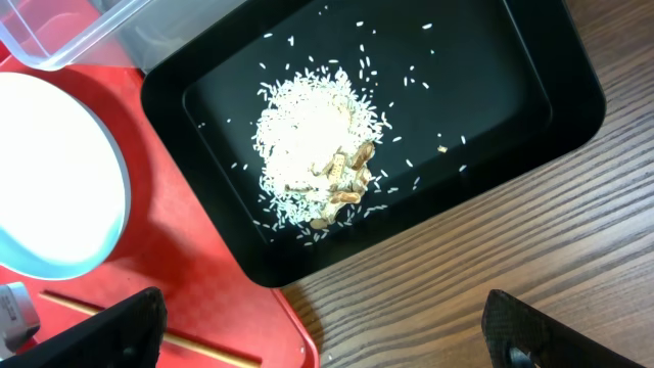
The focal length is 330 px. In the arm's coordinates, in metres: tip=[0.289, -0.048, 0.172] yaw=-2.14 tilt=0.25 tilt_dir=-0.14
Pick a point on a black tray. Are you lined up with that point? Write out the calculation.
Black tray: pixel (514, 96)
Spot straight below the gripper: (347, 183)
Gap right in the picture ≈ 0.120 m
Gap up in the picture ≈ 0.067 m
Picture right, in the arm's axes = (cos(yaw), sin(yaw)) = (cos(-2.14), sin(-2.14)) = (-0.539, -0.842)
Picture up, in the arm's axes = (-sin(yaw), cos(yaw)) = (0.842, -0.539)
Move = gap right × picture right + gap up × picture up = 0.120 × (-0.539, -0.842) + 0.067 × (0.842, -0.539) = (-0.008, -0.137) m
Goal = tip + move = (0.289, -0.048) + (-0.008, -0.137) = (0.281, -0.185) m
Distance to move = √((-0.008)² + (-0.137)²) = 0.137 m
Lined up (within 0.02 m)? 0.137 ≥ 0.02, so no
